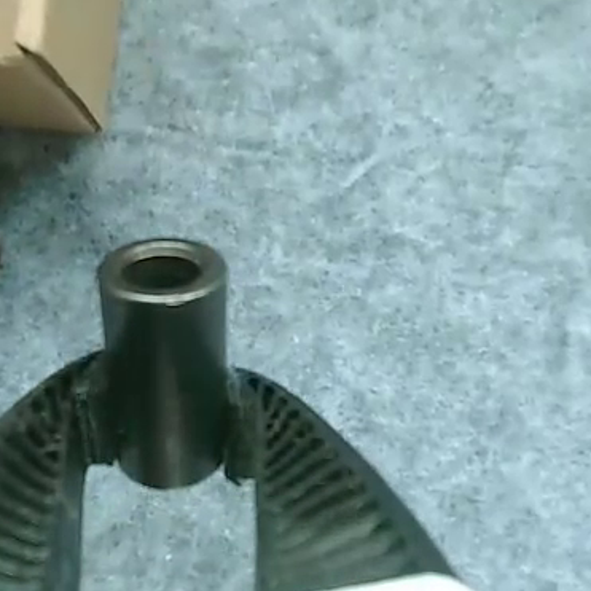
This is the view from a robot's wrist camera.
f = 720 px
Q1. For a two-finger grasp, how wide is the black cylindrical metal sleeve in m?
A1. 0.018 m.

Q2. What's the end-to-end length of the black cylindrical metal sleeve in m?
A2. 0.040 m.

